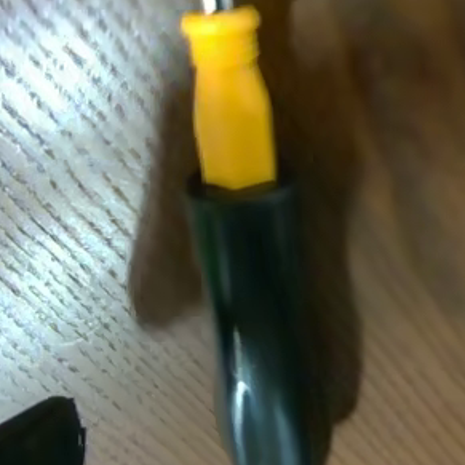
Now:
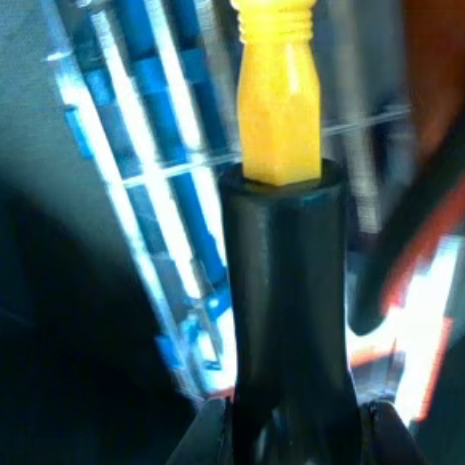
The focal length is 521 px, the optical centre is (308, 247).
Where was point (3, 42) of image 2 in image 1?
out of view
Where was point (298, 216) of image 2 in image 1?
moved
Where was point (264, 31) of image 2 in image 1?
moved
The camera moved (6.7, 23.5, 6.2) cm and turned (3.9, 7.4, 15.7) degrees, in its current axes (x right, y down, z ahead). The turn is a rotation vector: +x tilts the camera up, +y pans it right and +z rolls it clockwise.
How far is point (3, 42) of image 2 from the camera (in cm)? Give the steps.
Match in image 1: out of view, so can't triangulate
Depth by eye ≈ 12.4 cm
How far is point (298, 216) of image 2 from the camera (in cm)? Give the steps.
Match in image 1: it moved, so can't triangulate
Depth by eye ≈ 6.5 cm
